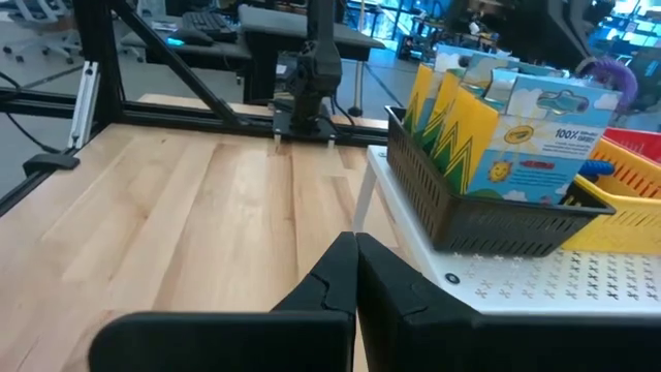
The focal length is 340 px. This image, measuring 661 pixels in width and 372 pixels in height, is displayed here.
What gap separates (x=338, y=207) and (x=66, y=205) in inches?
13.79

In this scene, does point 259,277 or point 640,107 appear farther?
point 640,107

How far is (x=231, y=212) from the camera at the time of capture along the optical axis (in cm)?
45.3

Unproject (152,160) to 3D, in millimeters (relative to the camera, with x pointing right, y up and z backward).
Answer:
(-278, 44, -531)

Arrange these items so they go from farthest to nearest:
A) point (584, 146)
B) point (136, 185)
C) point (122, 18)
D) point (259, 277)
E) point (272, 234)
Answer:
point (122, 18) > point (136, 185) > point (272, 234) > point (259, 277) > point (584, 146)

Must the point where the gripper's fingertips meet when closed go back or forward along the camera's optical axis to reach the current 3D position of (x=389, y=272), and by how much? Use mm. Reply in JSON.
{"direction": "back", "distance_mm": 33}

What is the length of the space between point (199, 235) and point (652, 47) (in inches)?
210.22

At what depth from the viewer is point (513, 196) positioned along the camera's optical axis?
0.664 feet

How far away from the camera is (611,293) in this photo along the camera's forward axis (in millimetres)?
217

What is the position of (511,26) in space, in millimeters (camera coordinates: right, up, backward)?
(173, 152, -313)

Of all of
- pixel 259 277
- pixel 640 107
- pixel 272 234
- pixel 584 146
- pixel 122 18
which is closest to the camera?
pixel 584 146

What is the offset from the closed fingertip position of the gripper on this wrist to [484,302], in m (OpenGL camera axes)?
(0.081, -0.047, -0.084)

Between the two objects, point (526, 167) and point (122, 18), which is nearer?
point (526, 167)

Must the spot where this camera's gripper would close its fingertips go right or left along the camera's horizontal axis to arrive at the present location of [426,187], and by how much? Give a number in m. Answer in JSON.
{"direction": "right", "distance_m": 0.054}

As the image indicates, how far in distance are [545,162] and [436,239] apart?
7.7cm

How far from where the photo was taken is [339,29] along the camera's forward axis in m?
1.203

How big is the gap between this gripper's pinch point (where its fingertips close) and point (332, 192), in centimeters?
42.6

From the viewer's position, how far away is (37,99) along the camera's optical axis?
0.617m

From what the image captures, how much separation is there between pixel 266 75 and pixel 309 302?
3.620 feet

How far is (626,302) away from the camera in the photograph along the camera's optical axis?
21.2 cm

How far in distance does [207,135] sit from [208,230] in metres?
0.282

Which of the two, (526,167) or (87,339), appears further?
(87,339)

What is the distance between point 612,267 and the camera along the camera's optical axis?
0.798ft

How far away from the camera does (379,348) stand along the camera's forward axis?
0.244 feet

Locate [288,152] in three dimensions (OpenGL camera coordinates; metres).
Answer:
(-0.073, 0.067, -0.631)

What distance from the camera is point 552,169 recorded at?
197 millimetres

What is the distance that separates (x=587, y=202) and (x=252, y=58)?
40.00 inches
